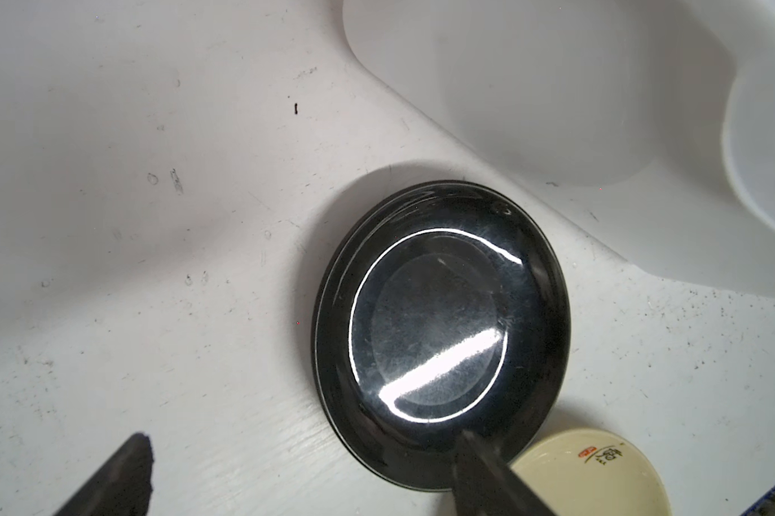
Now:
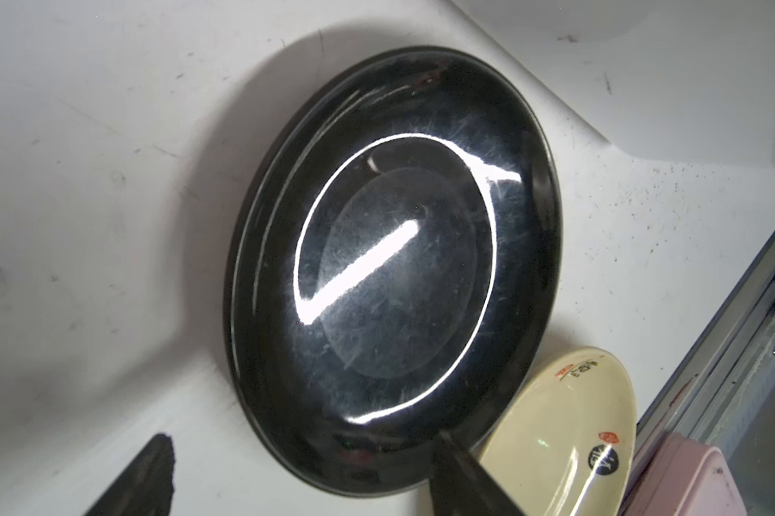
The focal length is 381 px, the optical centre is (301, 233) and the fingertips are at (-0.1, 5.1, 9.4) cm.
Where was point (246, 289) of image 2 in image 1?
[326, 312]
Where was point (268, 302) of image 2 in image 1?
[338, 324]
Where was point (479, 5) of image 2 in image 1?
[495, 156]
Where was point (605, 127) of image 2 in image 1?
[618, 246]
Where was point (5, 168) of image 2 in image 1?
[218, 222]
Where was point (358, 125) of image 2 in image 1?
[409, 220]
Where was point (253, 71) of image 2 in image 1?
[347, 185]
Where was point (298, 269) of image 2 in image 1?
[359, 306]
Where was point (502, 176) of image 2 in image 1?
[518, 270]
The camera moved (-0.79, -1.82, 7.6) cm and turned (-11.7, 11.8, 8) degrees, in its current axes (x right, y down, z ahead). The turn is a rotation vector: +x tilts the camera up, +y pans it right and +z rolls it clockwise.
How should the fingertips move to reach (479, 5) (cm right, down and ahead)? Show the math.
Match in image 1: (495, 156)
Lens distortion: small
Without the rotation = (495, 156) rotated by (11.7, -11.8, -8) degrees = (397, 59)
Shift in x = 397 − 479 = -82 px
Pixels from centre = 397 − 301 = 96 px
Depth = (focal length × move right − pixels from centre × move ahead) ÷ shift = (381 × (-0.79) − 96 × 7.6) ÷ (-82) = (-300.99 − 729.6) ÷ (-82) = -1030.59 ÷ (-82) = 12.6 cm
Right of the camera ≈ 5.9 cm
Down from the camera ≈ -7.0 cm
Offset = (right, down, depth) − fingertips = (5.9, -7.0, 12.6) − (-0.1, 5.1, 9.4) = (6.0, -12.1, 3.2) cm
Would closing now pinch that exact spot? no
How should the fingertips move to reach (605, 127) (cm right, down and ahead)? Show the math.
Match in image 1: (618, 246)
Lens distortion: small
Without the rotation = (618, 246) rotated by (11.7, -11.8, -8) degrees = (503, 136)
Shift in x = 503 − 605 = -102 px
Pixels from centre = 503 − 301 = 202 px
Depth = (focal length × move right − pixels from centre × move ahead) ÷ shift = (381 × (-0.79) − 202 × 7.6) ÷ (-102) = (-300.99 − 1535.2) ÷ (-102) = -1836.19 ÷ (-102) = 18.0 cm
Right of the camera ≈ 14.4 cm
Down from the camera ≈ -4.7 cm
Offset = (right, down, depth) − fingertips = (14.4, -4.7, 18.0) − (-0.1, 5.1, 9.4) = (14.5, -9.8, 8.6) cm
Would closing now pinch that exact spot? no
